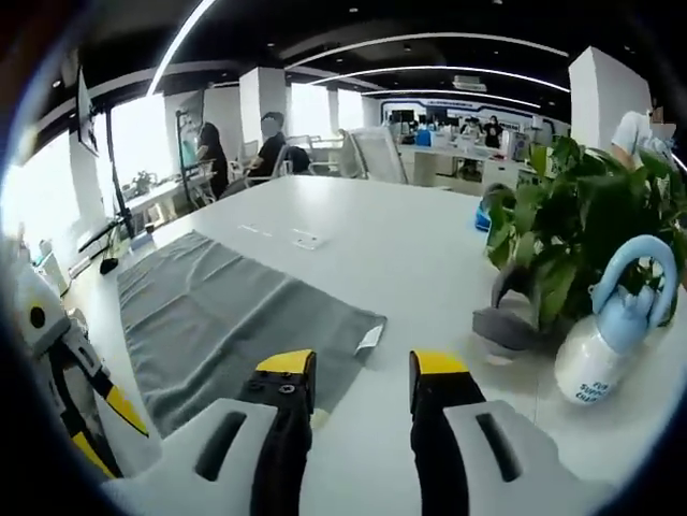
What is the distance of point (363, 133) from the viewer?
1136 mm

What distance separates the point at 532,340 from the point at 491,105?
7.047 metres

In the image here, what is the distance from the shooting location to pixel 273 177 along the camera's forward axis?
2.129 metres

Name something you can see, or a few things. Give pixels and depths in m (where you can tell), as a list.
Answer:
- potted plant (559, 231)
- towel (214, 317): 0.302 m
- blue handle (608, 282)

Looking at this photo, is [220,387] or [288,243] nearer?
[220,387]

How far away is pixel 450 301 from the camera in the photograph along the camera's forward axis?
1.078 feet

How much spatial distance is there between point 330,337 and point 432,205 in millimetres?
566

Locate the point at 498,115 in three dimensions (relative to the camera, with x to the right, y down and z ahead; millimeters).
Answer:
(4003, -3774, 4602)

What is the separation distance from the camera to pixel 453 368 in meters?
0.083

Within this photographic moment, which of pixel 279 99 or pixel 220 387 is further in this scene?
pixel 279 99

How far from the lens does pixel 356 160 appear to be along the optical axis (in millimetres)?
2340

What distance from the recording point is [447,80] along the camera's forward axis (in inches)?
181.61

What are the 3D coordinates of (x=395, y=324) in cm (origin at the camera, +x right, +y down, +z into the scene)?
(5.5, 10.2, 30.0)

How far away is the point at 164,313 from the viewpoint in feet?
0.967

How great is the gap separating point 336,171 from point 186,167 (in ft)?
4.779

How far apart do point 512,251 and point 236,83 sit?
18.999 ft

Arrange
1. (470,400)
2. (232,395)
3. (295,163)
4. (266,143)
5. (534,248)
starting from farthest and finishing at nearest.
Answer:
(295,163) → (266,143) → (534,248) → (232,395) → (470,400)

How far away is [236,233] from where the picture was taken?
1.890ft
